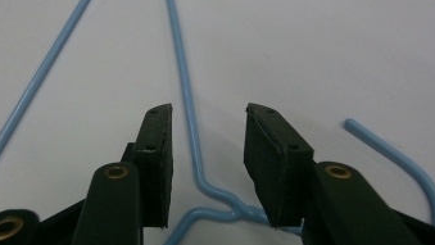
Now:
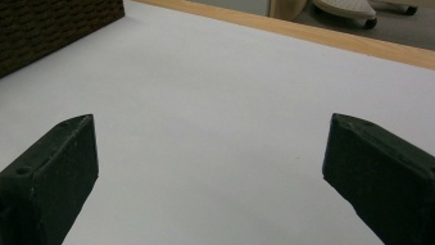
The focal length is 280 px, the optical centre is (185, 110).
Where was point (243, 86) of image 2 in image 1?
hidden
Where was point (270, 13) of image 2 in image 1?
out of view
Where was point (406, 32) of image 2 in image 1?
out of view
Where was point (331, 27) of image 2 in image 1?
out of view
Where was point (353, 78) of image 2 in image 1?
out of view
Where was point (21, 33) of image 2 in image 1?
out of view
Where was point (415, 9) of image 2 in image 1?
out of view
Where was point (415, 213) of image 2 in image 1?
on the gripper
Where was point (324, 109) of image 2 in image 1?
out of view
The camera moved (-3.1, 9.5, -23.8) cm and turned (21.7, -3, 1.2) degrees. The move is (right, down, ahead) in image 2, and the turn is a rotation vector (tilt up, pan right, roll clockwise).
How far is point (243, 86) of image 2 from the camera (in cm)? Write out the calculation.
Same point in image 1: hidden, so can't triangulate
Depth ≈ 34.7 cm
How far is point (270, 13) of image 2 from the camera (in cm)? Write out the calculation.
Same point in image 1: out of view, so can't triangulate
Depth ≈ 146.8 cm
